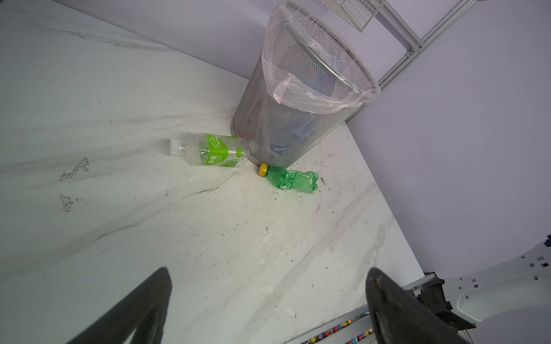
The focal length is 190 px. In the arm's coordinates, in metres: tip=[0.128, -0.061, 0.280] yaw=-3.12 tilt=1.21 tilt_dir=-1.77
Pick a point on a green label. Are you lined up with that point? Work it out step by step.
Green label: at (217, 146)
Spot straight below the gripper: (171, 319)
Offset right in the image: about -0.001 m
Offset up in the image: about 0.267 m
Image right, in the arm's axes = (cos(yaw), sin(yaw)) = (cos(-3.12), sin(-3.12)) = (-1.000, -0.022)
Image up, in the arm's axes = (-sin(yaw), cos(yaw)) = (0.022, -1.000)
Move = offset right * image right + offset up * image up = -0.001 * (-1.000, -0.022) + 0.267 * (0.022, -1.000) = (0.007, -0.267) m
New position = tip + move = (0.128, -0.061) + (0.007, -0.267) = (0.135, -0.328) m
Length of the move = sqrt(0.007^2 + (-0.267)^2) = 0.267 m
Lined up (within 0.02 m)? 0.267 >= 0.02, so no
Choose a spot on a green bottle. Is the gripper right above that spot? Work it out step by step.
Green bottle: at (285, 179)
Spot straight below the gripper: (171, 319)
Offset right in the image: about 0.181 m
Offset up in the image: about 0.265 m
Image right, in the arm's axes = (cos(yaw), sin(yaw)) = (cos(-3.12), sin(-3.12)) = (-1.000, -0.022)
Image up, in the arm's axes = (-sin(yaw), cos(yaw)) = (0.022, -1.000)
Move = offset right * image right + offset up * image up = 0.181 * (-1.000, -0.022) + 0.265 * (0.022, -1.000) = (-0.175, -0.269) m
New position = tip + move = (0.128, -0.061) + (-0.175, -0.269) = (-0.047, -0.330) m
Length of the move = sqrt((-0.175)^2 + (-0.269)^2) = 0.321 m
Lined up (within 0.02 m)? 0.321 >= 0.02, so no
